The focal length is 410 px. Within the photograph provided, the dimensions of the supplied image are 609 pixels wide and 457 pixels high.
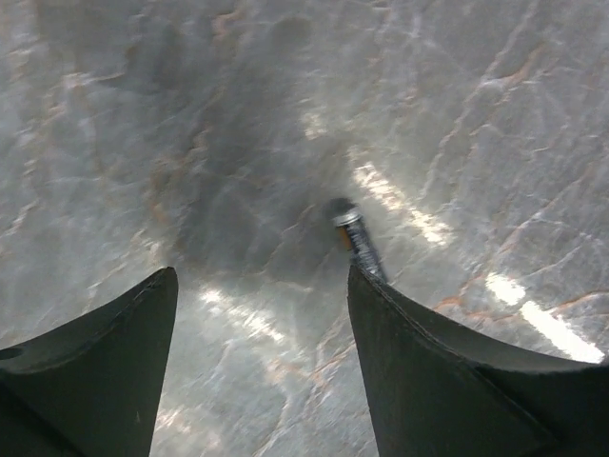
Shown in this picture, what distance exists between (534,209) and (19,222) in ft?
0.636

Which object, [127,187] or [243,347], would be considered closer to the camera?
[127,187]

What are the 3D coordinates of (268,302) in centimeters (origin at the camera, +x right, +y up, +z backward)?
(-1.5, -2.9, -16.3)

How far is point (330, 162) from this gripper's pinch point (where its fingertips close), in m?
0.048

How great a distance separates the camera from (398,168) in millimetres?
153

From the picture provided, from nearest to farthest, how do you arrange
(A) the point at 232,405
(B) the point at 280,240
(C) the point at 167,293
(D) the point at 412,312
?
1. (D) the point at 412,312
2. (C) the point at 167,293
3. (B) the point at 280,240
4. (A) the point at 232,405

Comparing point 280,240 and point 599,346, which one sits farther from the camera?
point 599,346

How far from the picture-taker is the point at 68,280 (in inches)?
5.98

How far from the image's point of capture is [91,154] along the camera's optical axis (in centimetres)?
13.9

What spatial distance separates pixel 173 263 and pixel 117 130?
5.2cm

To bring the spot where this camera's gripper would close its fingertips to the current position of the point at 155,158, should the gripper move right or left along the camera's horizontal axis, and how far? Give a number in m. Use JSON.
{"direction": "left", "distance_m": 0.037}

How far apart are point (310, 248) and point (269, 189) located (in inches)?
1.10

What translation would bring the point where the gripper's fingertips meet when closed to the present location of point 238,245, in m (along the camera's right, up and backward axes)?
(-0.010, 0.011, -0.006)

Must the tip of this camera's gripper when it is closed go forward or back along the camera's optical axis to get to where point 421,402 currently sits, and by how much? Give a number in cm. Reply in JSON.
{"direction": "back", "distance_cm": 6.5}

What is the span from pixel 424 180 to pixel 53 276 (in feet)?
0.478

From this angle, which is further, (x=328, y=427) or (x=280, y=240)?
(x=328, y=427)

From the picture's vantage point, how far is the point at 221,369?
0.559 ft

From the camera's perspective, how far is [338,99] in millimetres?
143

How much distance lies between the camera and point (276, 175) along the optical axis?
149mm

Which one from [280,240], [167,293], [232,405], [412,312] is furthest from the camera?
[232,405]

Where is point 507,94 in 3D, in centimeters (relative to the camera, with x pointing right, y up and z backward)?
(7.0, 4.7, -14.9)

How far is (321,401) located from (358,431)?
0.024m

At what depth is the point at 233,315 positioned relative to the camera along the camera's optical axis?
6.44 inches

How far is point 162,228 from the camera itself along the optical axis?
0.491ft

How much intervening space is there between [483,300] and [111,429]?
145 millimetres

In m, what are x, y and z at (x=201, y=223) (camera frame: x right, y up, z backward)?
(-0.039, 0.002, -0.151)

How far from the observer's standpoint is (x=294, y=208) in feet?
0.502
